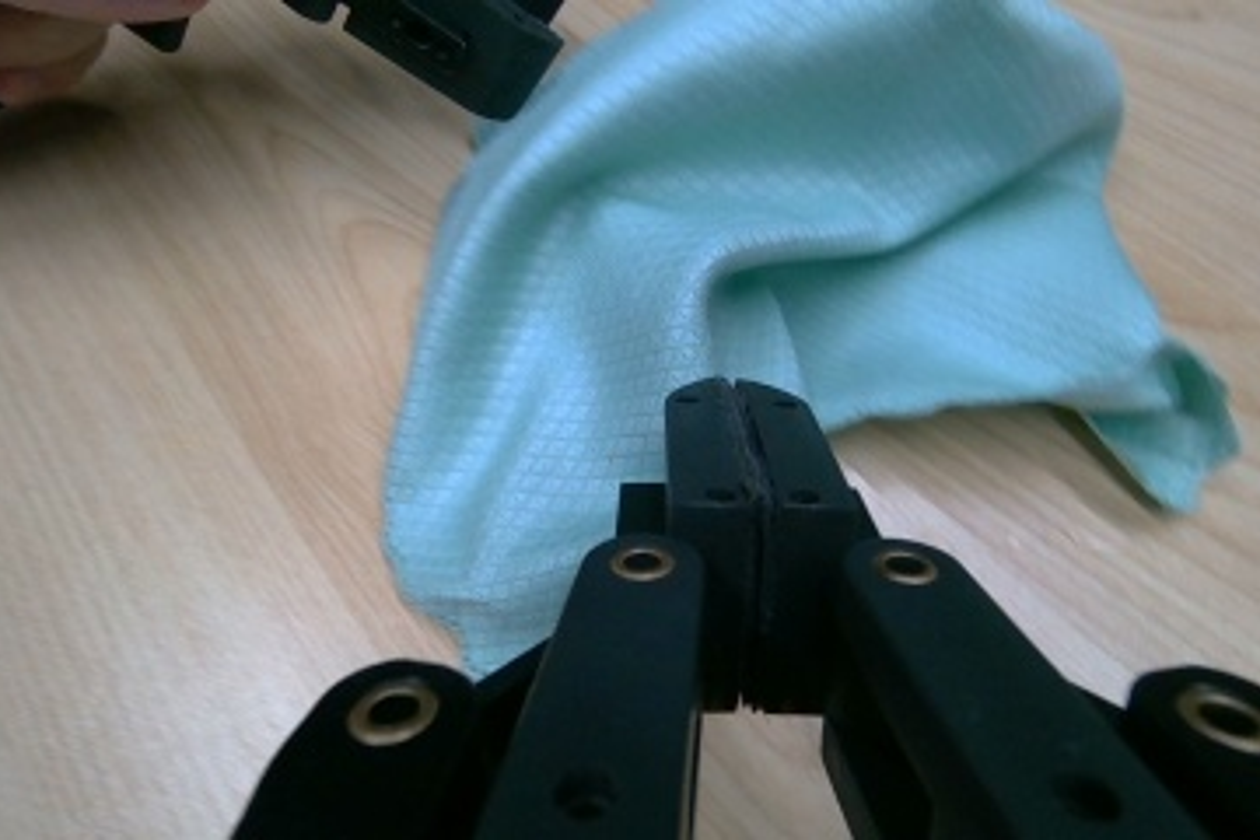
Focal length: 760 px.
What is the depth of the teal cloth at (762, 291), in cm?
15.4
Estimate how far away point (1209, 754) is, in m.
0.05
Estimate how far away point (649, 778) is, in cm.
4.9
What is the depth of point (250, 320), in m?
0.17
